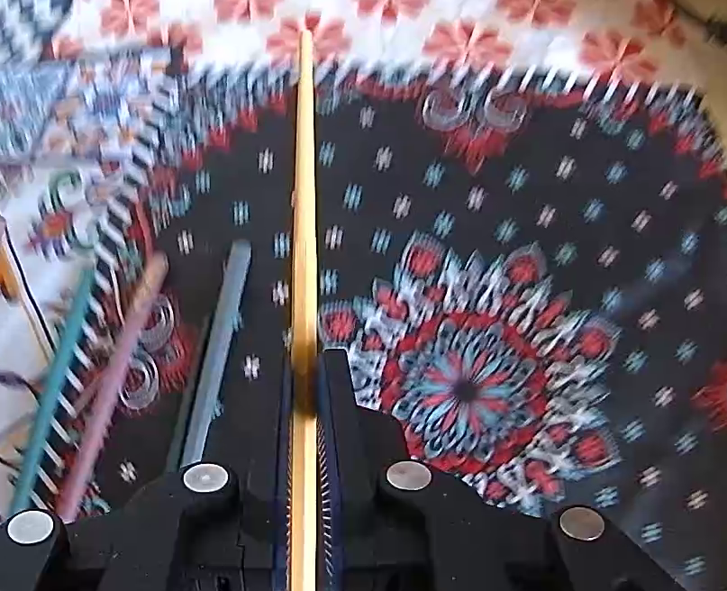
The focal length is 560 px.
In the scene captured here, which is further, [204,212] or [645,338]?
[204,212]

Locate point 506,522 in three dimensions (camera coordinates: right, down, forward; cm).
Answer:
(2.1, 3.2, 7.3)

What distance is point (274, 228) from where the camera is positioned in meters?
0.203

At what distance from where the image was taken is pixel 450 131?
0.702ft

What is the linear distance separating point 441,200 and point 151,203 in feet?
0.378

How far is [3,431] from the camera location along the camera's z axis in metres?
0.179

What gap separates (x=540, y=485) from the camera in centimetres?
16.2

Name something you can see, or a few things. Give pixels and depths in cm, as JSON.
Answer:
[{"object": "yellow-orange chopstick", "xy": [304, 195], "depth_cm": 14.4}]

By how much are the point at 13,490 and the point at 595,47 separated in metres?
0.310

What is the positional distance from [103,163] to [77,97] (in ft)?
0.172

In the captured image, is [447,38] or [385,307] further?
[447,38]

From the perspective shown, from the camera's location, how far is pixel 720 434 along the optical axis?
160mm

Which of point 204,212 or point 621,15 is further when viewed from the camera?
point 621,15

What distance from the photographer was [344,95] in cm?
22.5

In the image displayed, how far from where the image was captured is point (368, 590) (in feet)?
0.225

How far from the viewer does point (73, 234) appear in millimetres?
209

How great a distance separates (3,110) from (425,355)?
254mm

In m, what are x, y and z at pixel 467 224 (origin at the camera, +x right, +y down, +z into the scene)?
(0.038, -0.025, 0.198)
